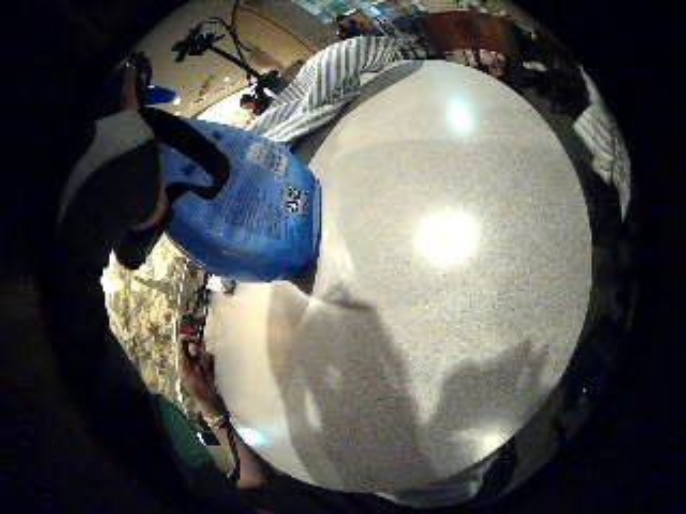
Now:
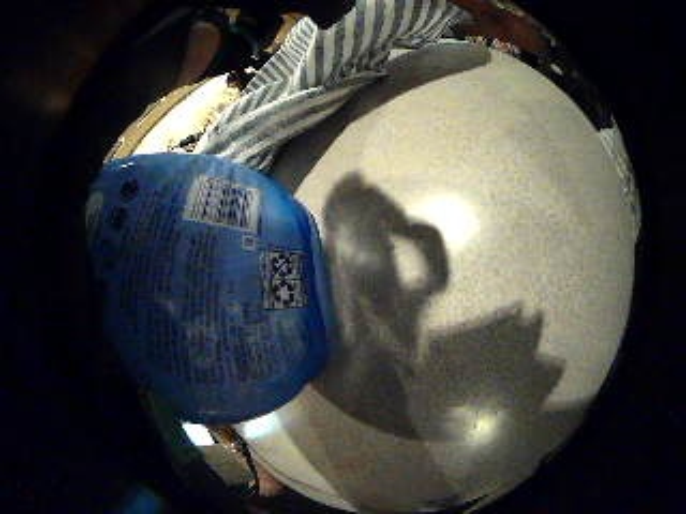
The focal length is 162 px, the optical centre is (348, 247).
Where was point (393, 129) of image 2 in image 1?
[354, 117]
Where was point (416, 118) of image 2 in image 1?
[365, 109]
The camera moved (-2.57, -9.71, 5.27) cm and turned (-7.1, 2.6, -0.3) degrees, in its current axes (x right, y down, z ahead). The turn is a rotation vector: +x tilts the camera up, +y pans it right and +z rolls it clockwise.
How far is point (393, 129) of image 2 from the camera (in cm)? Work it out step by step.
Match in image 1: (354, 117)
Lens distortion: too large to triangulate
Depth by eye ≈ 8.2 cm
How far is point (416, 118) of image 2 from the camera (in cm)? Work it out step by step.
Match in image 1: (365, 109)
Lens distortion: too large to triangulate
Depth by eye ≈ 7.4 cm
